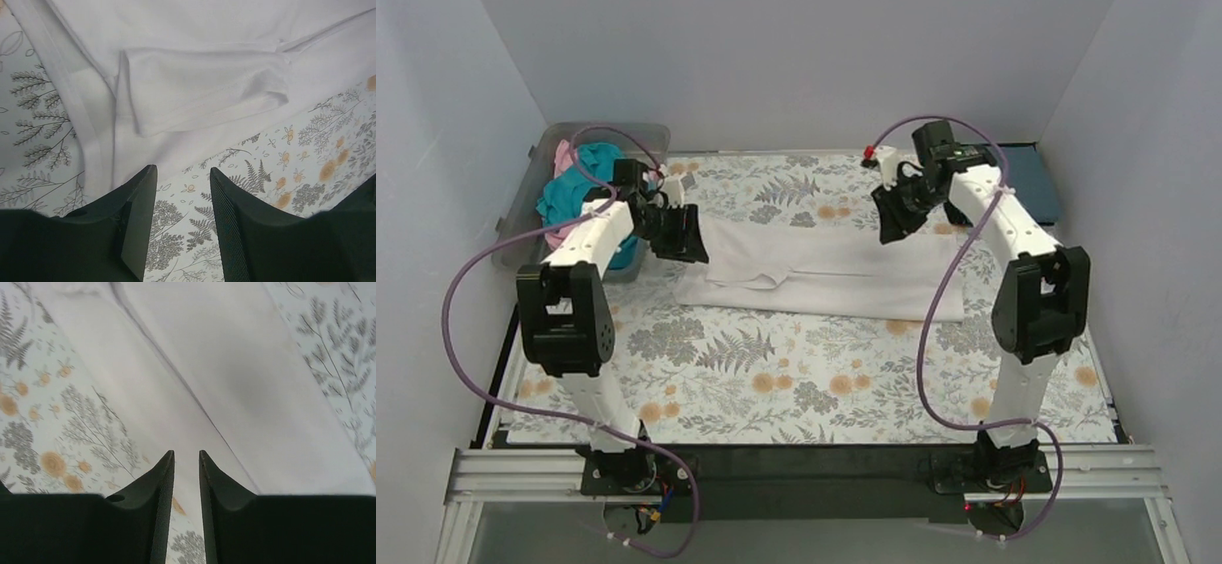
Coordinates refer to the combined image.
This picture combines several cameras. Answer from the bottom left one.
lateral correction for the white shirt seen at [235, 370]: Right.
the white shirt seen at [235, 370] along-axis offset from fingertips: 12.8 cm.
